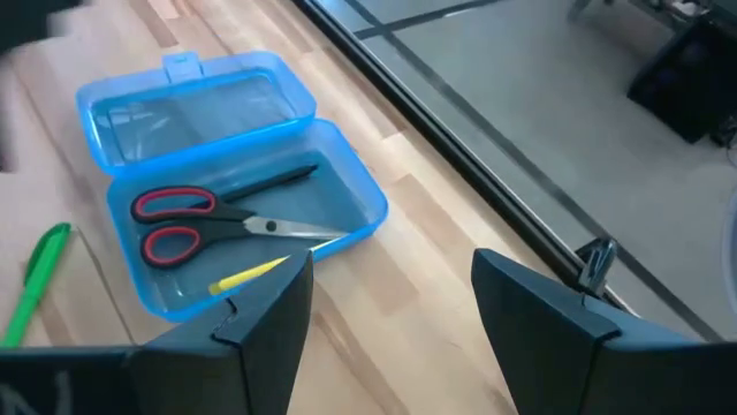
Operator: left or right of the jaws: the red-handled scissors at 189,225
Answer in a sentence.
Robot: From the hand's current position, the red-handled scissors at 189,225 is to the left.
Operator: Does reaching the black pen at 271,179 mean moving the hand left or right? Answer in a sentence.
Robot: Compared with the jaws, the black pen at 271,179 is off to the left.
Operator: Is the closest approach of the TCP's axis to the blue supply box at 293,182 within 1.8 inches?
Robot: no
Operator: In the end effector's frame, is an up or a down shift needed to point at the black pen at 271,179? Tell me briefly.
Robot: You'd move down.
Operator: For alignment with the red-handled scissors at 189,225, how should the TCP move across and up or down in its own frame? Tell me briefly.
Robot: The gripper should go 16.2 centimetres left and 7.2 centimetres down.
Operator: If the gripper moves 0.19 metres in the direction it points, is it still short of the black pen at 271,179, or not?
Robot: yes
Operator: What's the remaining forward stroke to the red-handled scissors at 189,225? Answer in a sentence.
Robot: Projected onto the approach axis, the distance from the fingertips to the red-handled scissors at 189,225 comes to 19.8 centimetres.
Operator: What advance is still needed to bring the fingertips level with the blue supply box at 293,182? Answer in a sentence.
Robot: Looking down the gripper's axis, the fingertips are behind the blue supply box at 293,182 by 27.4 centimetres.
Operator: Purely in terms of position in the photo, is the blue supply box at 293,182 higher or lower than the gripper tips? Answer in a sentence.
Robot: The blue supply box at 293,182 is higher in the photo.
